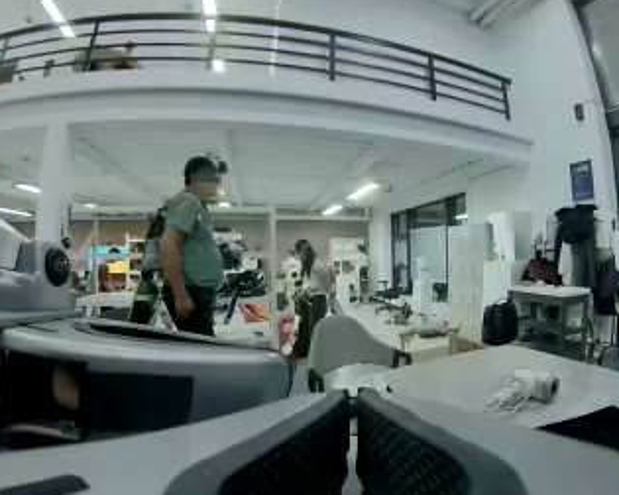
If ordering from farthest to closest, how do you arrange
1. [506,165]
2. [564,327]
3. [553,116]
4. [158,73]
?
[506,165], [553,116], [158,73], [564,327]

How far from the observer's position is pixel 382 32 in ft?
10.23

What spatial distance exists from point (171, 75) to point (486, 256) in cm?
415.9

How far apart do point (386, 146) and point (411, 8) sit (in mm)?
2038

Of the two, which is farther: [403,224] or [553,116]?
[403,224]

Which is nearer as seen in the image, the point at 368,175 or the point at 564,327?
the point at 564,327

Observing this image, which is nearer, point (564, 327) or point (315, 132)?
point (564, 327)

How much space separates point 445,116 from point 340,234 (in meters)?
3.52

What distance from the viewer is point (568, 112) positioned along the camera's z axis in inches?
98.88

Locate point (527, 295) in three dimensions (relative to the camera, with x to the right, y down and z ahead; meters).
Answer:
(1.949, 0.443, 2.223)

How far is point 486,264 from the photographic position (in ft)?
11.59

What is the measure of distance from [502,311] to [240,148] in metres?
3.63

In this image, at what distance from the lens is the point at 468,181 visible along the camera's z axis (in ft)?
14.47

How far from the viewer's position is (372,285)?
5.84 metres

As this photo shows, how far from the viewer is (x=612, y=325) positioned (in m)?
2.00

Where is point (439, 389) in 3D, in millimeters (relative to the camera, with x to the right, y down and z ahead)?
(361, 412, 748)

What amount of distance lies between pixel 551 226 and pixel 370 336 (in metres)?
2.73

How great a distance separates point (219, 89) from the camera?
96.72 inches

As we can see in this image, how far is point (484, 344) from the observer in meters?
2.38

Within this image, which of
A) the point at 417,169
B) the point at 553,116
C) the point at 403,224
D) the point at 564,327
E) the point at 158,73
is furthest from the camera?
the point at 403,224

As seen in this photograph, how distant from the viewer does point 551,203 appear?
2.87 m

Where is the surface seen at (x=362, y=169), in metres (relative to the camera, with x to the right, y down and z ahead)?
(0.793, -1.193, 4.407)

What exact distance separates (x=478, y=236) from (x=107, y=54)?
16.610 ft
